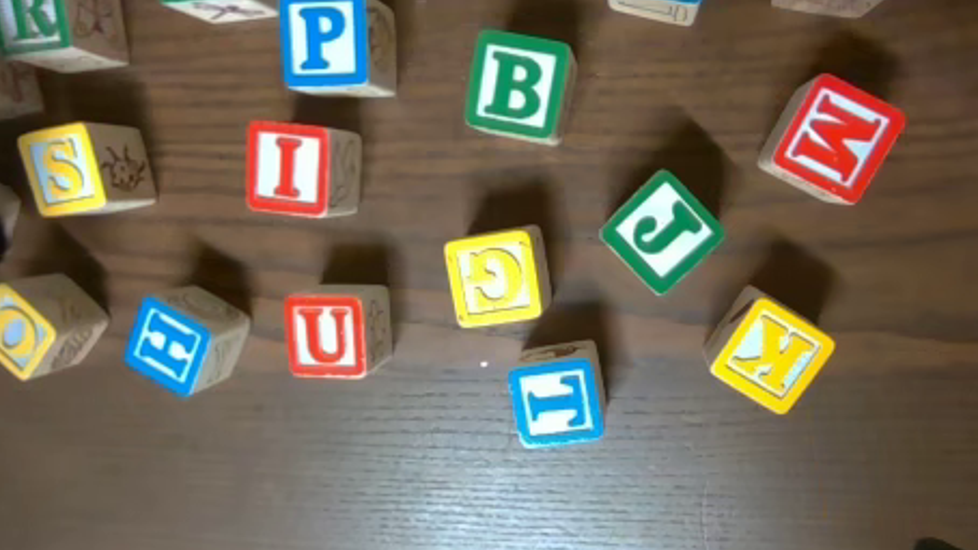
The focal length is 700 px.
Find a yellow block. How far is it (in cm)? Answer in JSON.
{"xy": [776, 352], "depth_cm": 23.1}
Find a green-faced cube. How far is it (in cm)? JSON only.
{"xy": [522, 65], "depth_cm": 22.2}
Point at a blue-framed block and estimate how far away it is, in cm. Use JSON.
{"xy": [322, 78], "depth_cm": 23.3}
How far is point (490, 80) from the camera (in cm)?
22.5
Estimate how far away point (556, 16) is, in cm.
24.5
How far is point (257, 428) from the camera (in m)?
0.303
